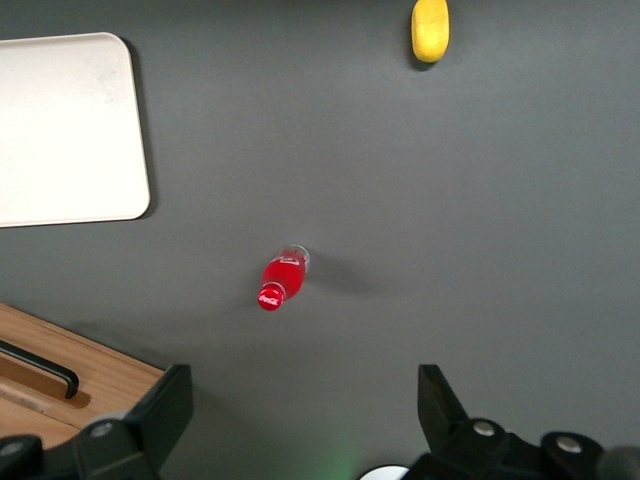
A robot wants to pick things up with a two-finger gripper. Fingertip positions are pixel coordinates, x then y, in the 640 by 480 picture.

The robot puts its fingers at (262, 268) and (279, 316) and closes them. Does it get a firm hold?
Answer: Yes

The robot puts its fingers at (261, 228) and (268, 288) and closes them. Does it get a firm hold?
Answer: No

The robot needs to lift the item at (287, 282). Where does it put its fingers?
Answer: [[249, 278], [302, 292]]

